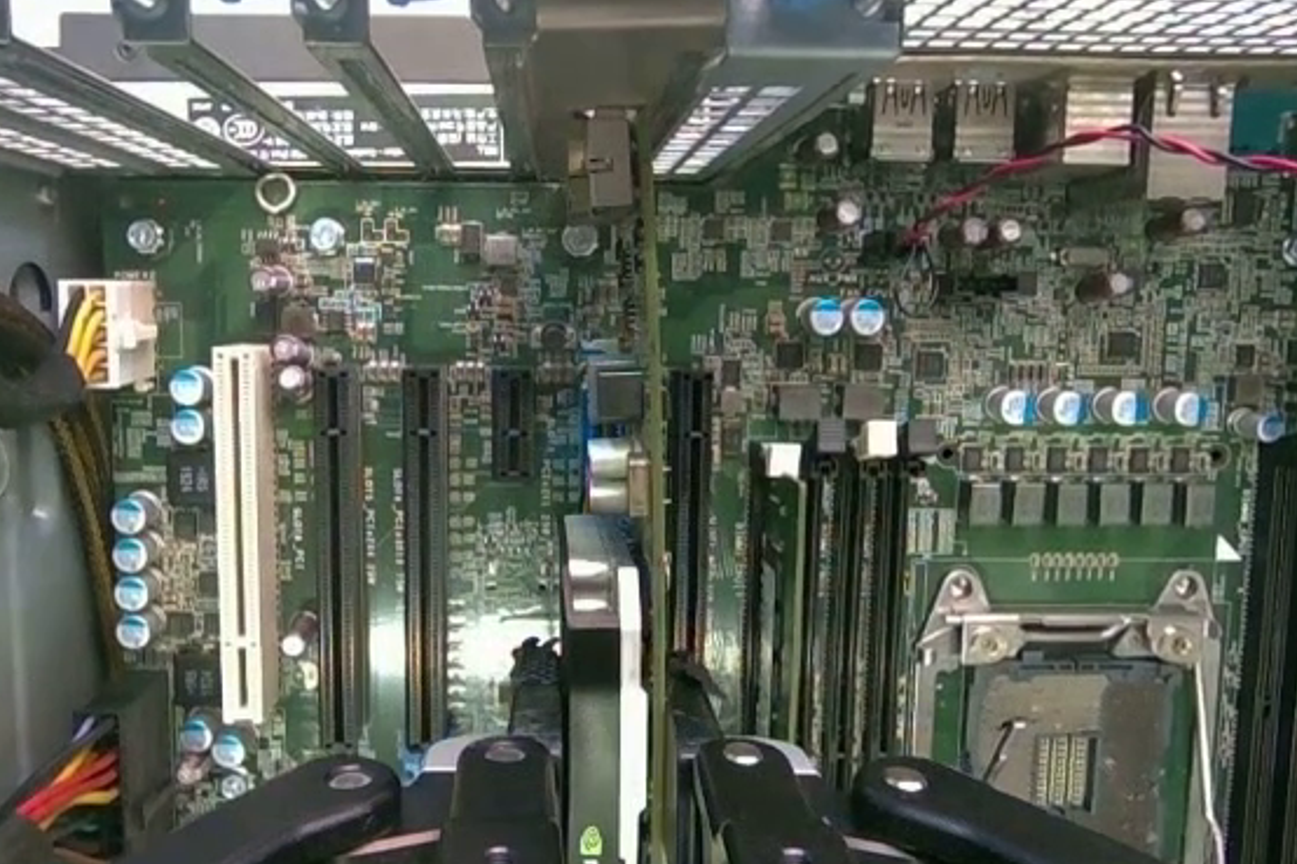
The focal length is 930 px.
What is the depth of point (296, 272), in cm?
21.3
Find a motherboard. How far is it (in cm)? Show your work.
Location: (958, 460)
Edge pixels: (116, 440), (1252, 503)
Size in the image = sqrt((1252 - 116)^2 + (503 - 440)^2) = 1138 px
True size: about 27.3 cm
Depth = focal length * true size / size in the image = 930 * 27.3 / 1138 = 22.3 cm
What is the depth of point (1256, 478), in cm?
22.1
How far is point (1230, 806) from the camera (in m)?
0.228
